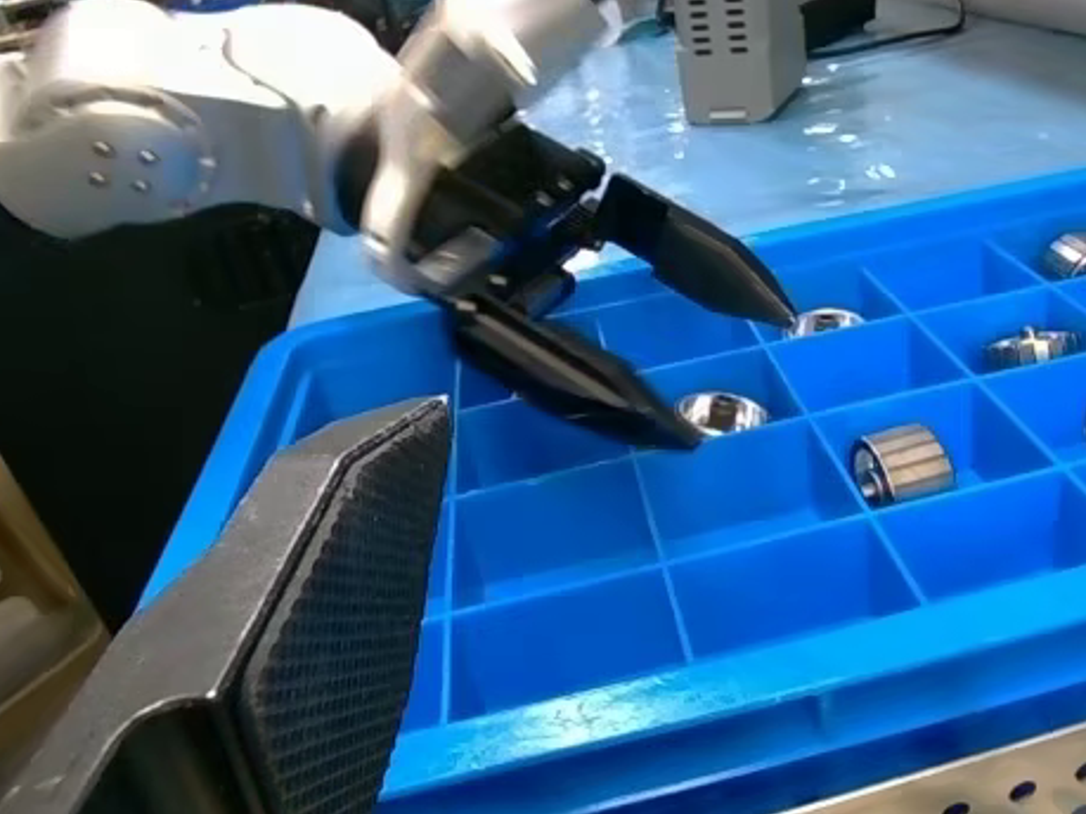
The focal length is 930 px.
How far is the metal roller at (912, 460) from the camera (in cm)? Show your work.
Physical size ≈ 2.7 cm
Edges: (855, 476), (944, 452)
Size in pixels = √((944 − 855)² + (476 − 452)²) = 92 px
Distance from the camera = focal length × physical size ÷ size in pixels = 930 × 2.7 ÷ 92 = 27.3 cm
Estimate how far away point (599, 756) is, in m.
0.179
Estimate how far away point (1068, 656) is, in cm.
19.1
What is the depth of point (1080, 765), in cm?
19.2
